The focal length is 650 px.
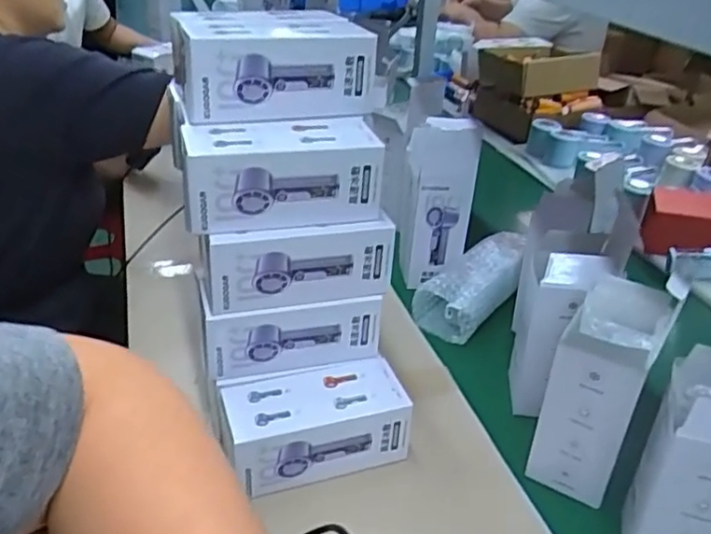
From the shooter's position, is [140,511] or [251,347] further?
[251,347]

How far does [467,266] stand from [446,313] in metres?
0.07

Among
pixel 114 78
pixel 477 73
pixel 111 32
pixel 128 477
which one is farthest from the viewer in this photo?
pixel 111 32

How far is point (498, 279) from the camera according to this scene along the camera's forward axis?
80.6cm

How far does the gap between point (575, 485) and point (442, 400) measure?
7.14 inches

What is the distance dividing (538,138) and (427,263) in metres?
0.61

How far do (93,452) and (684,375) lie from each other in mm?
418

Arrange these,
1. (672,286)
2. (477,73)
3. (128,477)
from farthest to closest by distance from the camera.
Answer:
1. (477,73)
2. (672,286)
3. (128,477)

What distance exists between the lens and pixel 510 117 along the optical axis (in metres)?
1.44

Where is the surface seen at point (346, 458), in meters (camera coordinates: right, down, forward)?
(-0.008, 0.176, 0.600)

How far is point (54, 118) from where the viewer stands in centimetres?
91.3

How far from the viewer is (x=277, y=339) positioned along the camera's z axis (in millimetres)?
600

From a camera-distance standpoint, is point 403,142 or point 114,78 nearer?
point 114,78

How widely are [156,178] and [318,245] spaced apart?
706 mm

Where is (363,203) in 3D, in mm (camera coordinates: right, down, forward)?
(7, -55, 571)

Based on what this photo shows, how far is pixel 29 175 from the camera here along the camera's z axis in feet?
3.25

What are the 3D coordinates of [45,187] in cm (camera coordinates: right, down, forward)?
(-46.4, -11.9, 97.9)

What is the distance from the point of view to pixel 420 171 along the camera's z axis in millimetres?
834

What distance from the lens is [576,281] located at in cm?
61.7

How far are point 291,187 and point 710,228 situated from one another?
69.3 centimetres

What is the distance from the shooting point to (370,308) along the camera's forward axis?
0.61 metres

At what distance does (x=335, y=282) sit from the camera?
0.59 meters

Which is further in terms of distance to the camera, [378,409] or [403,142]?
[403,142]
